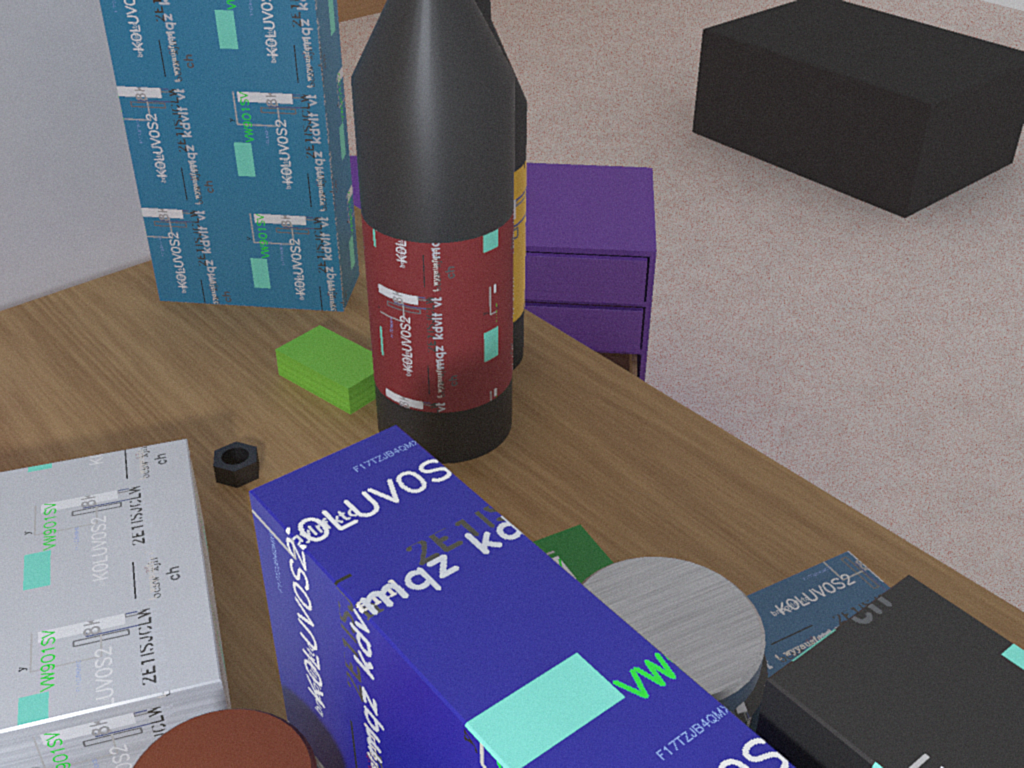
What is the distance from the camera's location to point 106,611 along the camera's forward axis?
20.48 inches

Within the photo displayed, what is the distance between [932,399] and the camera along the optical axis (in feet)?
7.536

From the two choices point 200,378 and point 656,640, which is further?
point 200,378

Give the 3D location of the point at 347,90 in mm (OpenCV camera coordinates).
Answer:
(-534, -953, 3672)

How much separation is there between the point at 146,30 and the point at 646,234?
1201 millimetres

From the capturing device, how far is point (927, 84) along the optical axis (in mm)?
2871

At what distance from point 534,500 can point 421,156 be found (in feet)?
0.714

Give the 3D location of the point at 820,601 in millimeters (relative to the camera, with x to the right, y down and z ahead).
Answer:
(160, 113, 586)

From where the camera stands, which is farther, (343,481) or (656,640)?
(656,640)

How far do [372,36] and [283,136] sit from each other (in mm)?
205

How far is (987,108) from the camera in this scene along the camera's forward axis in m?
2.976

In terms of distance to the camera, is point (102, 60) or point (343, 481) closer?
point (343, 481)

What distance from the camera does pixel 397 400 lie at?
689mm

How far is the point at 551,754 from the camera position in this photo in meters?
0.302

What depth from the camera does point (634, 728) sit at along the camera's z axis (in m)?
0.309

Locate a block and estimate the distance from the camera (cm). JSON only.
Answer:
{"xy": [329, 368], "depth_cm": 75.4}

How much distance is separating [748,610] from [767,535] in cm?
21.2

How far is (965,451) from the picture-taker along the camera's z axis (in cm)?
216.0
